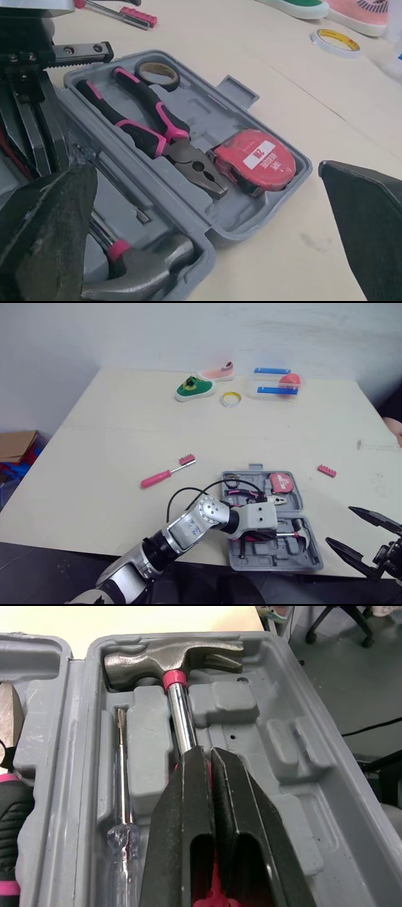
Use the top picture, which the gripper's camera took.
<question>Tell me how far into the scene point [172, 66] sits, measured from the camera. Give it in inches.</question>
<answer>13.3 in</answer>
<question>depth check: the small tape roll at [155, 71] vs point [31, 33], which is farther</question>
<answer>the small tape roll at [155, 71]</answer>
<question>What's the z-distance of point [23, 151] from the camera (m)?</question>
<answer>0.185 m</answer>
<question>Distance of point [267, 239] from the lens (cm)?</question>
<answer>23.7 cm</answer>
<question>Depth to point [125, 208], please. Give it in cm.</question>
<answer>20.2 cm</answer>
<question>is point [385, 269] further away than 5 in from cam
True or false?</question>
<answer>false</answer>
